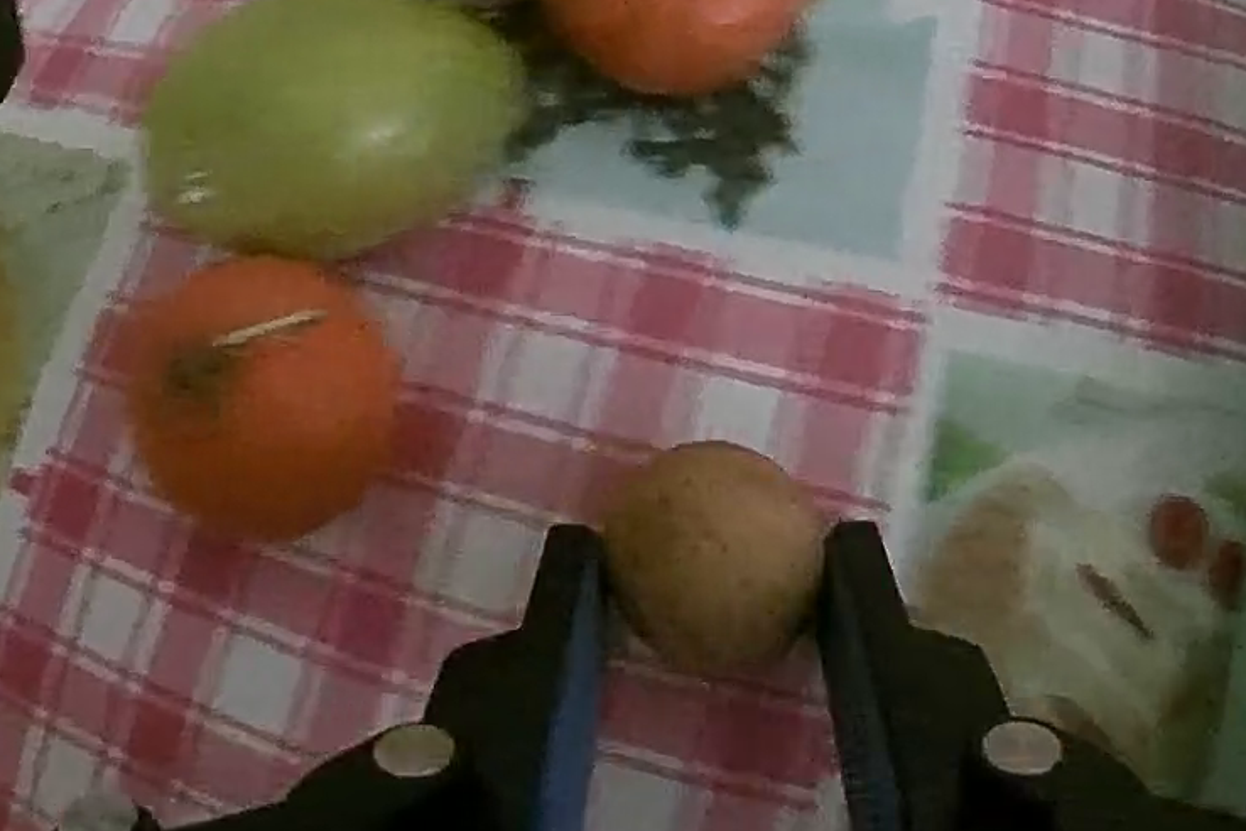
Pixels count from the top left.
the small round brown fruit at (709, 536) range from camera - 4.2 in
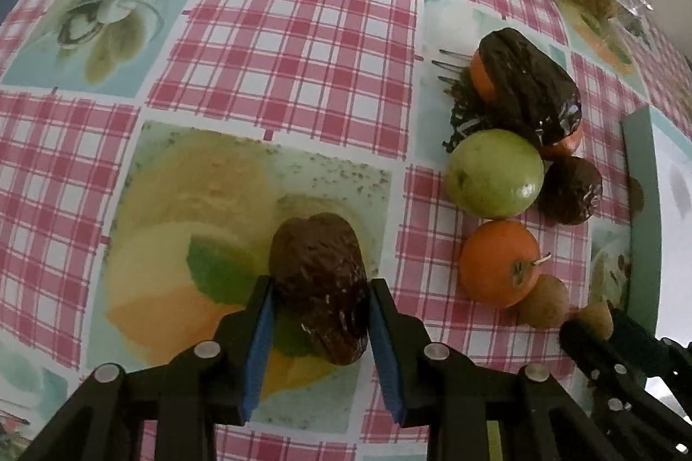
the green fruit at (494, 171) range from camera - 4.6 in
